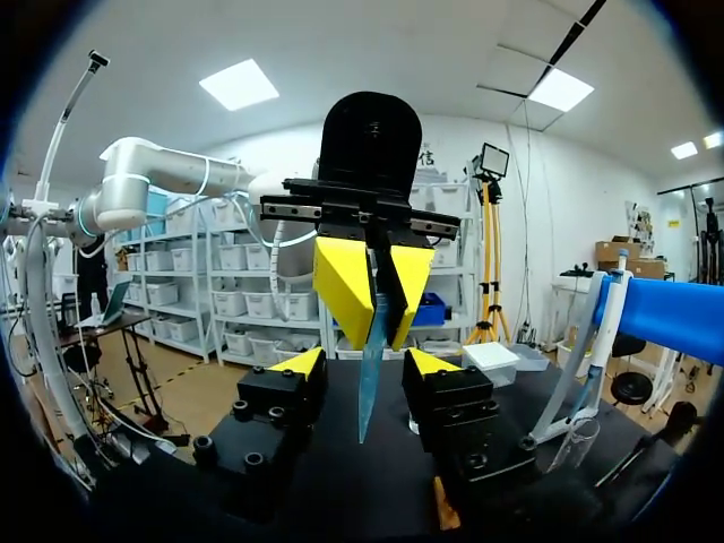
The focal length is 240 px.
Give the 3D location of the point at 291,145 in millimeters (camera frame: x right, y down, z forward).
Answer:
(-856, -1343, 2369)

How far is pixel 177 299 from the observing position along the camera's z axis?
234.5 cm

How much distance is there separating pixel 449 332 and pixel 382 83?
246.7cm

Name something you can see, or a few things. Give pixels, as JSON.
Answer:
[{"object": "test tube", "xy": [368, 396]}]

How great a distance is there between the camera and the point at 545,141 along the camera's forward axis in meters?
2.102

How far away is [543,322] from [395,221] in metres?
2.953

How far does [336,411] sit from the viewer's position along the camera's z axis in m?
0.405

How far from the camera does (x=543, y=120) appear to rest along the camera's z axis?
6.090ft

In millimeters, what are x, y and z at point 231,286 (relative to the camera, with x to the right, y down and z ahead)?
(-1543, 258, 2398)

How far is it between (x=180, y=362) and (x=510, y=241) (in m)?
3.724

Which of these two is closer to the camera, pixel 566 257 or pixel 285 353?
pixel 285 353

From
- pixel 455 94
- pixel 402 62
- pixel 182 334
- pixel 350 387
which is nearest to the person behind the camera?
pixel 350 387

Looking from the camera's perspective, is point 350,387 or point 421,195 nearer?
point 350,387

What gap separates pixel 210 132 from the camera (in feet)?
7.089

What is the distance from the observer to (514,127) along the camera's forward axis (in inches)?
83.79

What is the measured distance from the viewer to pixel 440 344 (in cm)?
186.4

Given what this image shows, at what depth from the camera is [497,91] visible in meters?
1.602

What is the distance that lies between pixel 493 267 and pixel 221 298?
259.5 cm
